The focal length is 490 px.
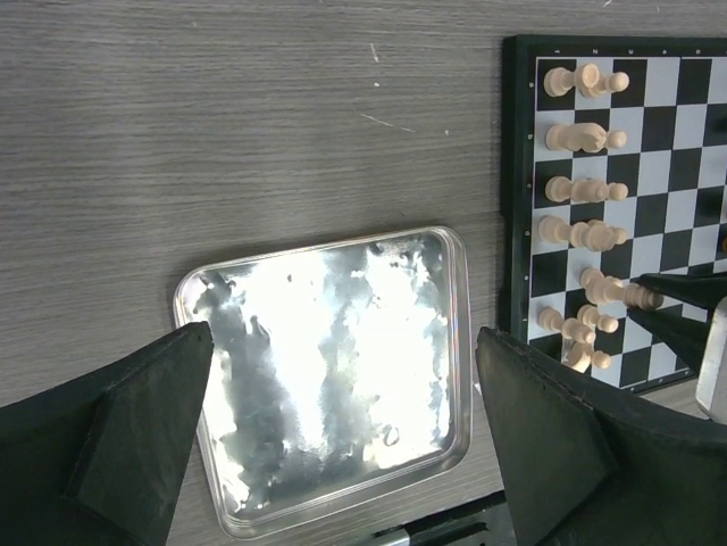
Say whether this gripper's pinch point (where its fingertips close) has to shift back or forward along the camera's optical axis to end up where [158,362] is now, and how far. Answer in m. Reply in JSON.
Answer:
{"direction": "back", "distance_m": 0.042}

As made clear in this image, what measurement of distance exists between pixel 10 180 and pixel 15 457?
0.738ft

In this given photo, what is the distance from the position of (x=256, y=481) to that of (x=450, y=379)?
5.95 inches

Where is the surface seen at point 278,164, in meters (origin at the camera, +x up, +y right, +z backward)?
(0.062, -0.049, -0.280)

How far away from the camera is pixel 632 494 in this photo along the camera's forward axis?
6.9cm

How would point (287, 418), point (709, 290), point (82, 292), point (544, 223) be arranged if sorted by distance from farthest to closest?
1. point (544, 223)
2. point (287, 418)
3. point (82, 292)
4. point (709, 290)

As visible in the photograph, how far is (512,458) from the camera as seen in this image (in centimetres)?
11.7

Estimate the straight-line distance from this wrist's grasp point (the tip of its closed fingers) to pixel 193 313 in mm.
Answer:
157

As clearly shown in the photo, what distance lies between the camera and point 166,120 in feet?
0.831

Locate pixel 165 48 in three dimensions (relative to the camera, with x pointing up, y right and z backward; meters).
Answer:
(0.114, -0.101, -0.246)

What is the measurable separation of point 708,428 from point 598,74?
0.273m

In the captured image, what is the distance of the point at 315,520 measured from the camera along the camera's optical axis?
1.107ft

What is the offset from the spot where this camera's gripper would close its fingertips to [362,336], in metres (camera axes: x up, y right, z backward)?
(-0.023, 0.007, -0.173)

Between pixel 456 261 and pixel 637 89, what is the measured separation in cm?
17.6

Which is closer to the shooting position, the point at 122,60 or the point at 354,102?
the point at 122,60

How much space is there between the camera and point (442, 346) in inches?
13.73

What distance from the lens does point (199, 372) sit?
0.136 metres

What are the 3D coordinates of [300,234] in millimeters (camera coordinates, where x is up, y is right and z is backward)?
(23, -38, -294)

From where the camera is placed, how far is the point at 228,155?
269mm

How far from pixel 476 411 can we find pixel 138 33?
33.0cm

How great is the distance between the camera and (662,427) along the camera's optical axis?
0.072 meters

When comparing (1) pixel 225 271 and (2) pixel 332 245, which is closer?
(1) pixel 225 271

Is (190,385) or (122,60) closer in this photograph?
(190,385)

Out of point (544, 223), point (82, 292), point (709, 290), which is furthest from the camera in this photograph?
point (544, 223)

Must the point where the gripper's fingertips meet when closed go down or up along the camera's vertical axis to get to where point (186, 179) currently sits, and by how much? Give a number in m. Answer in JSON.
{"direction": "up", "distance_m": 0.069}

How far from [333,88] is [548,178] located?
15.6cm

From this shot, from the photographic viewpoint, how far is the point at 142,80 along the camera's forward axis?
0.804 ft
